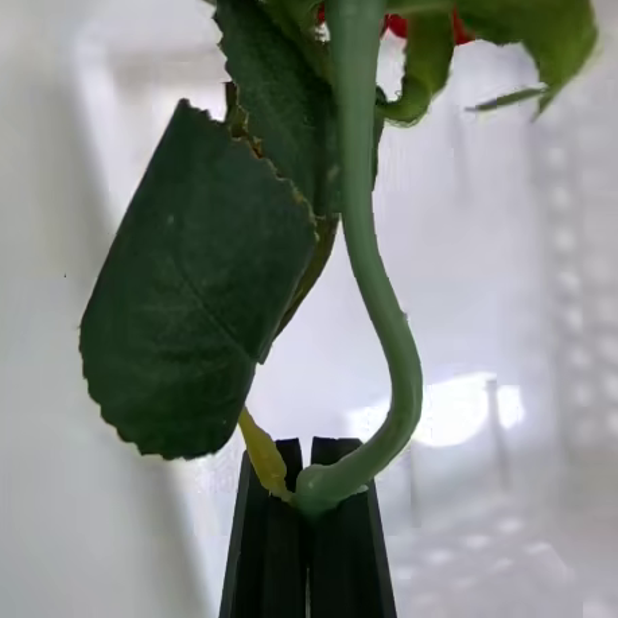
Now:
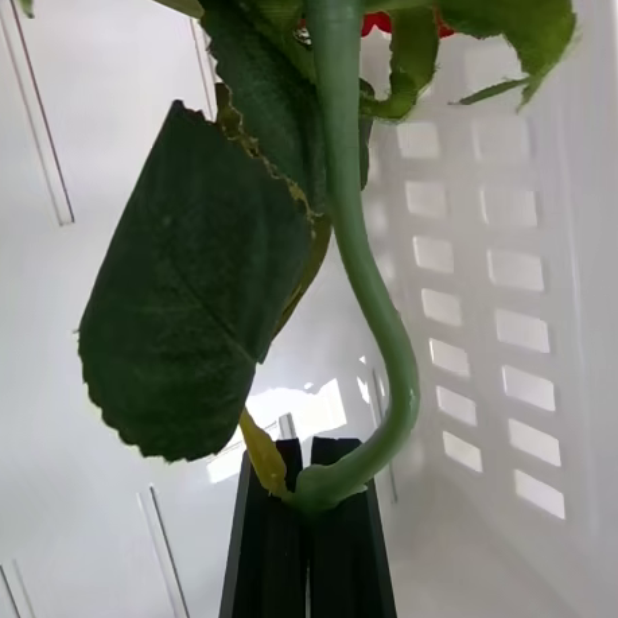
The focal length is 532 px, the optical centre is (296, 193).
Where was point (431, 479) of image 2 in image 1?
[601, 450]
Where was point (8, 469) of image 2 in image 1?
[326, 383]
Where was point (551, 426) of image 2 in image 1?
out of view
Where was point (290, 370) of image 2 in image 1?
[498, 346]
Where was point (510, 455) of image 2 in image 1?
out of view
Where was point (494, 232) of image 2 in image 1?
out of view
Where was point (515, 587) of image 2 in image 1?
out of view
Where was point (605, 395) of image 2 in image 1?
out of view
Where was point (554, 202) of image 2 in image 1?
out of view
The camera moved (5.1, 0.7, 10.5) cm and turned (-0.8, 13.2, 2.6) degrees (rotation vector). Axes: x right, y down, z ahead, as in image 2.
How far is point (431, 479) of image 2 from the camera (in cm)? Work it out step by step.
Same point in image 1: (601, 450)
Lens distortion: small
With the camera's turn undone = (601, 450) rotated by (0.8, -13.2, -2.6) degrees = (463, 407)
Parallax in y = 407 - 479 = -72 px
Pixels from centre = 407 - 193 = 214 px
Depth = (focal length * move down - pixels from centre * move ahead) / parallax = (532 * 0.7 - 214 * 10.5) / (-72) = (372.4 - 2247) / (-72) = -1874.6 / (-72) = 26.0 cm
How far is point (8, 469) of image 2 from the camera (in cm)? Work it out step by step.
Same point in image 1: (326, 383)
Lens distortion: small
With the camera's turn undone = (326, 383) rotated by (0.8, -13.2, -2.6) degrees = (211, 378)
Parallax in x = 211 - 8 = 203 px
Pixels from centre = 211 - 296 = -85 px
Depth = (focal length * move right - pixels from centre * move ahead) / parallax = (532 * 5.1 - (-85) * 10.5) / 203 = (2713.2 - (-892.5)) / 203 = 3605.7 / 203 = 17.8 cm
